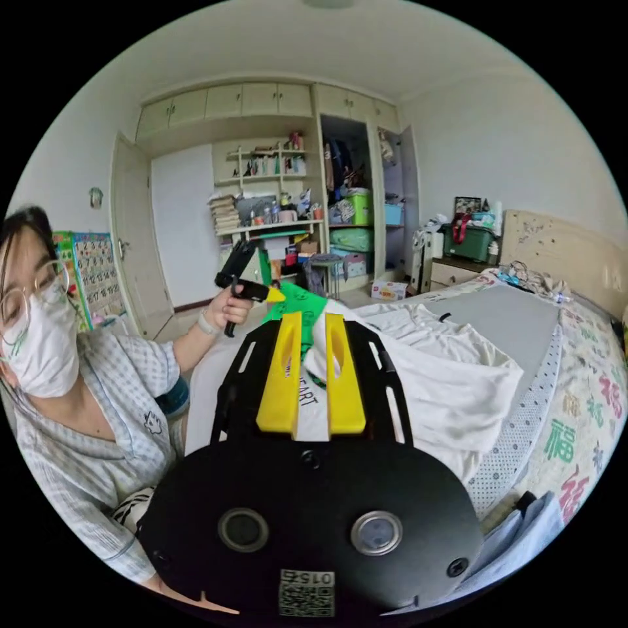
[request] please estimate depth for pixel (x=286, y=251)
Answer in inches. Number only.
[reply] 110.3
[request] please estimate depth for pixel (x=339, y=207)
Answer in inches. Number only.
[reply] 96.5
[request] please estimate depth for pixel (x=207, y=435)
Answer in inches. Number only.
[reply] 11.3
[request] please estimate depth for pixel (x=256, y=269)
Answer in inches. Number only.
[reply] 95.2
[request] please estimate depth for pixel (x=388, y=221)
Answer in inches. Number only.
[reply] 106.8
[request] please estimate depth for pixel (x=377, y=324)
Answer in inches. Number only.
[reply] 25.5
